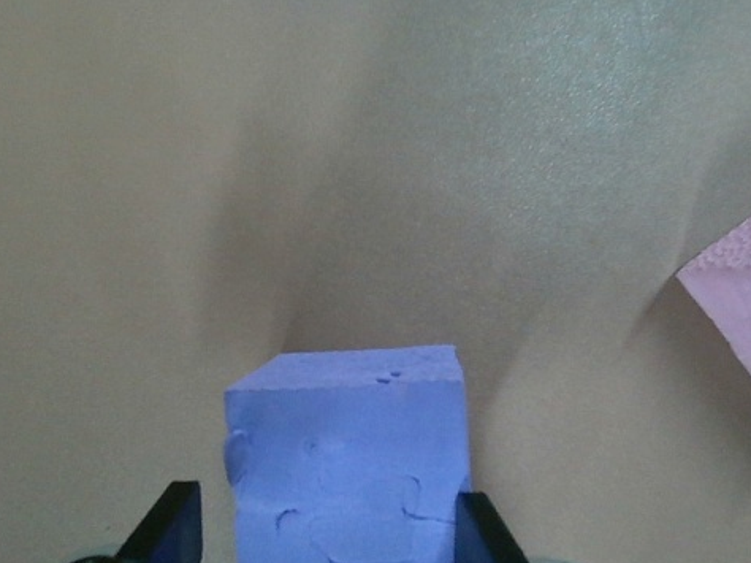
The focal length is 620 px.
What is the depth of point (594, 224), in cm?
19.8
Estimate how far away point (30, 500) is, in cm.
22.3
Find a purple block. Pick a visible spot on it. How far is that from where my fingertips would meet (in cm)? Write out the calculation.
Where the fingertips would meet: pixel (329, 530), depth ≈ 16.4 cm
Purple block: pixel (347, 446), depth ≈ 14.9 cm
Forward = object depth - fingertip depth = 14.9 - 16.4 = -1.5 cm
Right of the fingertips ≈ 0.5 cm
Down from the fingertips ≈ -2.6 cm
Distance = √(forward² + right² + down²) = √((-1.5)² + 0.5² + (-2.6)²) = 3.0 cm
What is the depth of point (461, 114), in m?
0.20
